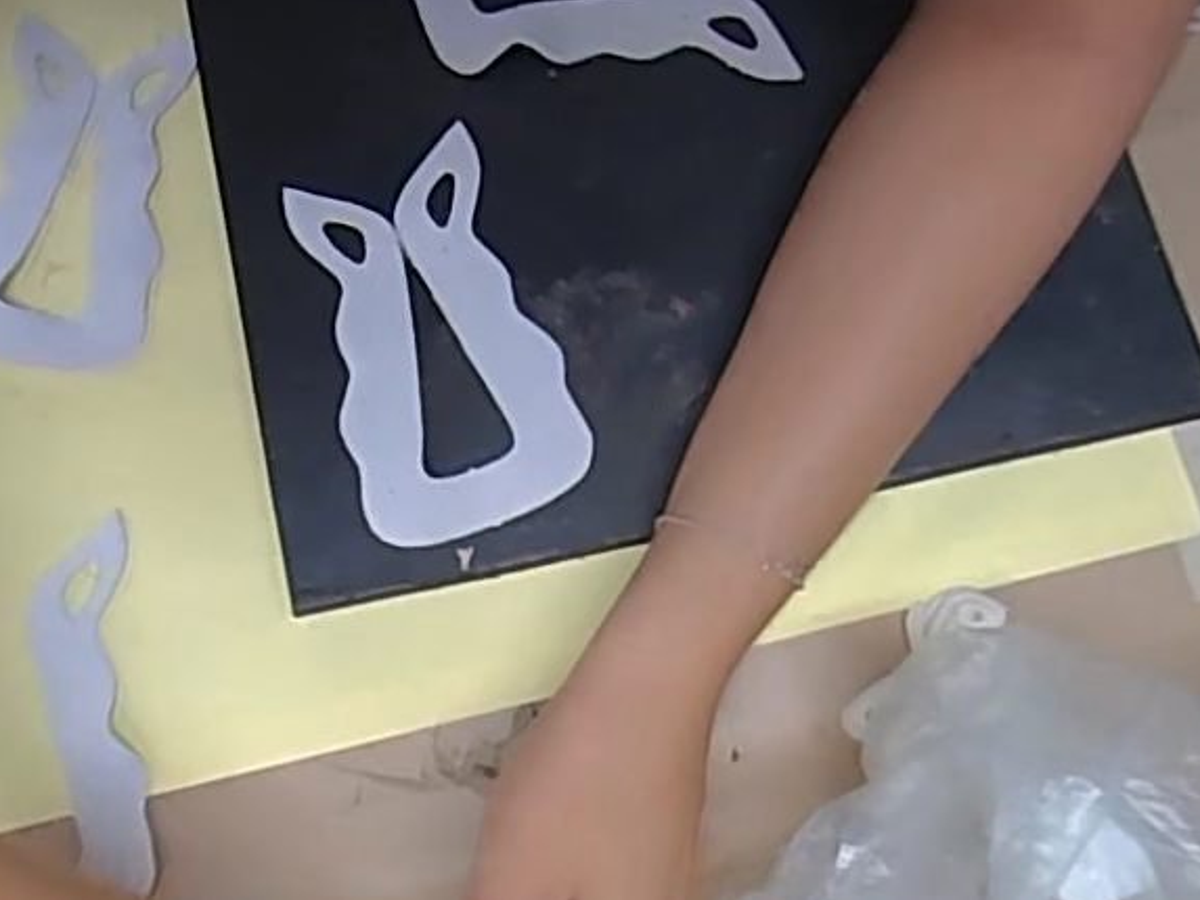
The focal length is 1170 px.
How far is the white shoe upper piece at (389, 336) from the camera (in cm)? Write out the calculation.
Edges: (295, 188), (432, 547)
True size ≈ 12.5 cm
Size in pixels = √((432 − 295)² + (547 − 188)²) = 384 px
Distance from the camera = focal length × true size ÷ size in pixels = 1170 × 12.5 ÷ 384 = 38.1 cm
